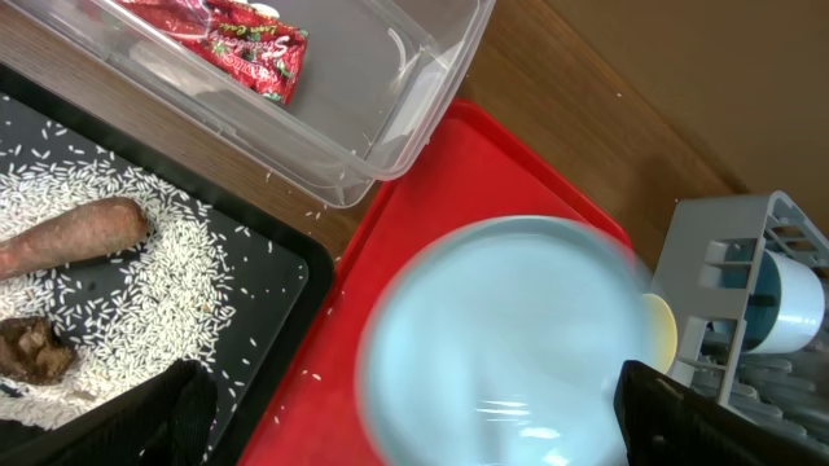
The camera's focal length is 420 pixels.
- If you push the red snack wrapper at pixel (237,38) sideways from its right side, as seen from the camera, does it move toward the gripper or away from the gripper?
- away from the gripper
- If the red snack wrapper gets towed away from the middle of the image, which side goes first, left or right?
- left
